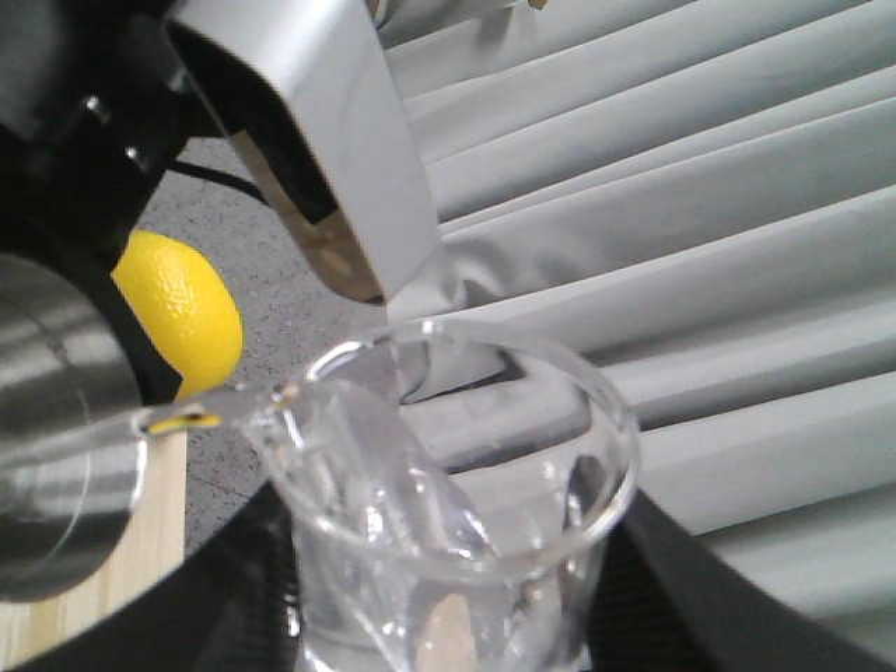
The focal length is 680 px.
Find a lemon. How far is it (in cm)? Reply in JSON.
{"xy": [175, 293], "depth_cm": 30.4}
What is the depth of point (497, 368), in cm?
11.5
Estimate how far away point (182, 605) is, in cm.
7.3
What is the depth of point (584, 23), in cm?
86.4
